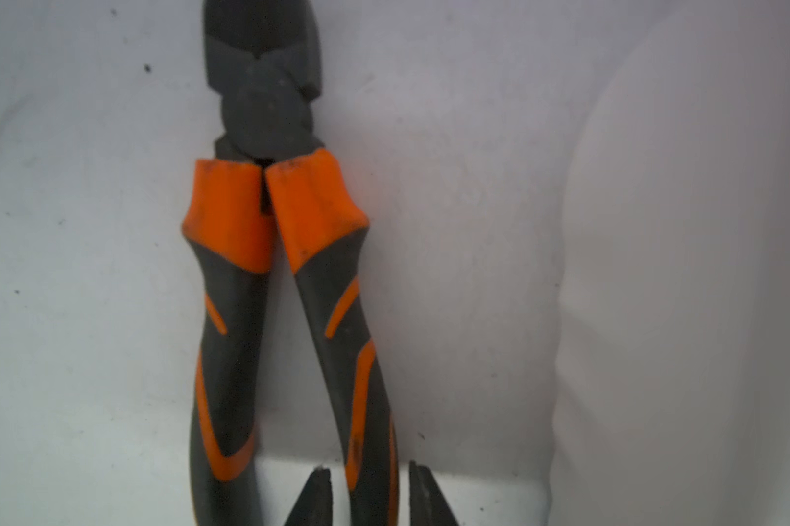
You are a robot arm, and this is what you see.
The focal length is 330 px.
What's the range from the camera to the orange-and-black pliers at pixel column 269, row 186 in centimeters? Answer in JSON.
Answer:
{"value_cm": 7.0}
sideways + vertical offset from gripper axis to the orange-and-black pliers at pixel column 269, row 186
(Unit: centimeters) Answer in JSON. Count left and down as positive.
Answer:
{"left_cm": 2.0, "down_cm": -7.6}
